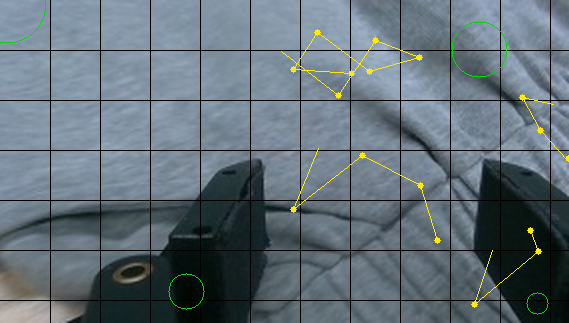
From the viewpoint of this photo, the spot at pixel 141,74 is 130 mm away.
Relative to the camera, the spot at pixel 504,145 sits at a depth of 123 mm.
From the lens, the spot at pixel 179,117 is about 118 mm away.
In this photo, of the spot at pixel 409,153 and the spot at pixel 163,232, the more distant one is the spot at pixel 409,153.
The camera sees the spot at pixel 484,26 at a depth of 152 mm.
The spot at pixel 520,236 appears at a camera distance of 75 mm.
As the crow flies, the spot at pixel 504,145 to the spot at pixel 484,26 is 53 mm.
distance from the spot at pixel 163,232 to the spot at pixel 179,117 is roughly 34 mm
